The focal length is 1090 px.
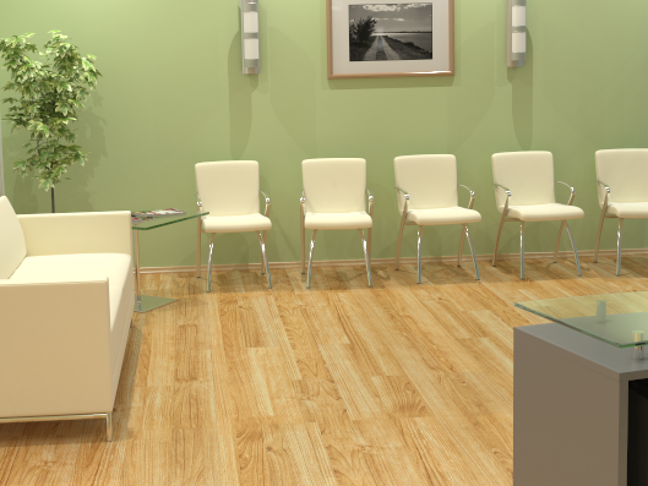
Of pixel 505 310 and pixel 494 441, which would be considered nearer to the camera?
pixel 494 441

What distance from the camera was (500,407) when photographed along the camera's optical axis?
532 cm

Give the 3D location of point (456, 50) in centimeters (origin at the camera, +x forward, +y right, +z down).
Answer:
(847, 103, -150)

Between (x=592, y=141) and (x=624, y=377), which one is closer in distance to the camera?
(x=624, y=377)

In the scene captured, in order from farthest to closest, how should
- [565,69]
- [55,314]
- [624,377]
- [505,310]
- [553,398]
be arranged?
[565,69] > [505,310] > [55,314] > [553,398] > [624,377]

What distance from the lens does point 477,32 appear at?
846 centimetres

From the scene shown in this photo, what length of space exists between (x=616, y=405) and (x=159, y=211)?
554 centimetres

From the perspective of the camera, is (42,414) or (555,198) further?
(555,198)

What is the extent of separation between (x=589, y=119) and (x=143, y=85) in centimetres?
352

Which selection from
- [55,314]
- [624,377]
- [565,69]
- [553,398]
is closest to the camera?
[624,377]

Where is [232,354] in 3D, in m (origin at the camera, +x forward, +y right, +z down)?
(6.25, -0.53, 0.64)

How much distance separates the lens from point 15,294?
471cm

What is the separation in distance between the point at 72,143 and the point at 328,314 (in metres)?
2.55

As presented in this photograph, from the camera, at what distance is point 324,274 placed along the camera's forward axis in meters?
8.35

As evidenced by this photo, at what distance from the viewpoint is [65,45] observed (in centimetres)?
751

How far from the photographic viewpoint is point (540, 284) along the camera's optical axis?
26.0ft

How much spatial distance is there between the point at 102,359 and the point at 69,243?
2.00m

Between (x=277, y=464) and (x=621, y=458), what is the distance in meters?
2.53

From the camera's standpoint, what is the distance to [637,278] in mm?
8079

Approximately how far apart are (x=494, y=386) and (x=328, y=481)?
1482mm

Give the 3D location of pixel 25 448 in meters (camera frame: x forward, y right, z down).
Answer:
(4.82, -1.33, 0.91)

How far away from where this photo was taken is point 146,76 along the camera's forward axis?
8.20 meters

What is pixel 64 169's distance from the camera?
7.52m
